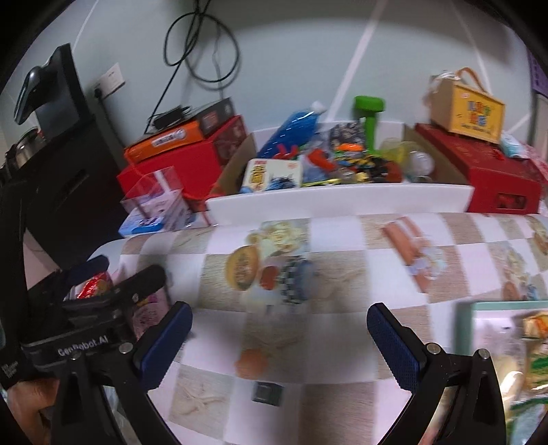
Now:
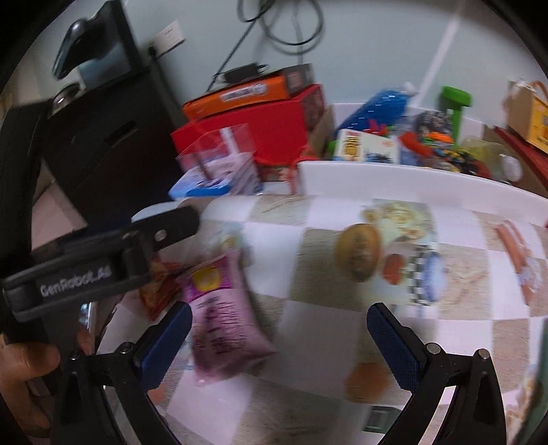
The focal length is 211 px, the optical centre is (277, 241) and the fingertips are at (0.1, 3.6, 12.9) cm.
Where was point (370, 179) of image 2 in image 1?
[262, 205]
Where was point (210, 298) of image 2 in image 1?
[144, 309]
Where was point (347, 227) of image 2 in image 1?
[235, 250]
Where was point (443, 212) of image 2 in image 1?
[323, 224]
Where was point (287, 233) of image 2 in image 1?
[194, 260]
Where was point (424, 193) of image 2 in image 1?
[314, 208]
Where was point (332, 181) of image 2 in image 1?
[233, 212]
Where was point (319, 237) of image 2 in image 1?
[215, 260]
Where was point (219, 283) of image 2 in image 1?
[150, 299]
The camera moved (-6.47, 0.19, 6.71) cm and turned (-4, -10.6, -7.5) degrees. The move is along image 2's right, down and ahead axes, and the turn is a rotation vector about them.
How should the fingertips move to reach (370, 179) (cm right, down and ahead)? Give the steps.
Same point in image 1: (262, 205)
Lens distortion: too large to triangulate
Depth ≈ 20.7 cm
Right of the camera ≈ 10.1 cm
Down from the camera ≈ -6.8 cm
From the fingertips = (right, down, depth) − fingertips = (10.1, -6.8, 20.7) − (0.1, 3.6, 12.9) = (10.0, -10.4, 7.8) cm
Between the fingers? no
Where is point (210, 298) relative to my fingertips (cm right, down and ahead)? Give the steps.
Same point in image 1: (144, 309)
Lens distortion: too large to triangulate
Depth ≈ 13.9 cm
Right of the camera ≈ -4.7 cm
Down from the camera ≈ 4.0 cm
From the fingertips = (right, down, depth) − fingertips = (-4.7, 4.0, 13.9) − (0.1, 3.6, 12.9) = (-4.8, 0.4, 1.0) cm
Between the fingers? maybe
